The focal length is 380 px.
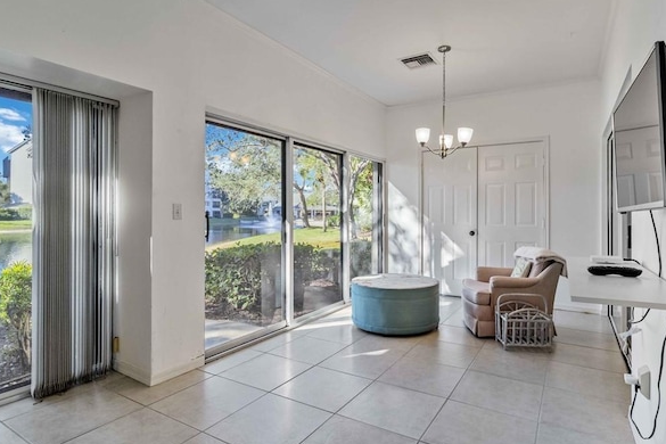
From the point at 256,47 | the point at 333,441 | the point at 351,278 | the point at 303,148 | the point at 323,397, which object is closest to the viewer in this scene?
the point at 333,441

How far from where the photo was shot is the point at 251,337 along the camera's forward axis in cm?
367

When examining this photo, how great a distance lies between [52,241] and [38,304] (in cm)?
42

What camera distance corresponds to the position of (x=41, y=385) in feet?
8.32

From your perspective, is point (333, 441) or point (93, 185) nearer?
point (333, 441)

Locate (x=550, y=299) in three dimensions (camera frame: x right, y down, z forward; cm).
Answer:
(207, 74, 357)

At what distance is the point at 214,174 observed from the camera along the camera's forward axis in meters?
3.38

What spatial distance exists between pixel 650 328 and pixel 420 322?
217cm

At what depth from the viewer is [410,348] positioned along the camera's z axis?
134 inches

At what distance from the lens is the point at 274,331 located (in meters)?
3.93

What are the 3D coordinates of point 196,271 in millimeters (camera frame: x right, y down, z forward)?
(-1090, 398, 3074)

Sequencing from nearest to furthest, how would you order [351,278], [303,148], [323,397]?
1. [323,397]
2. [303,148]
3. [351,278]

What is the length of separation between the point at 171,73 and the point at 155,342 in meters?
1.97

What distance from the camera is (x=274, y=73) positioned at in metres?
3.83

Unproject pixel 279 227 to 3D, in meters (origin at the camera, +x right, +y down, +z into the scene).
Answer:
(-0.57, 0.06, 4.08)

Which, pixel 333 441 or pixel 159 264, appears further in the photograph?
pixel 159 264

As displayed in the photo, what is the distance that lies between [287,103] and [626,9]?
2.87 meters

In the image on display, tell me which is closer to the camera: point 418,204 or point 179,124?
point 179,124

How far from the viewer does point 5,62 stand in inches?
87.5

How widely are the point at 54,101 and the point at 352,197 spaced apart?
3574mm

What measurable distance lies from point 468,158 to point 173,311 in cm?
432

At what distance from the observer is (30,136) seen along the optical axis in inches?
101

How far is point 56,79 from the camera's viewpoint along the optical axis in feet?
8.17
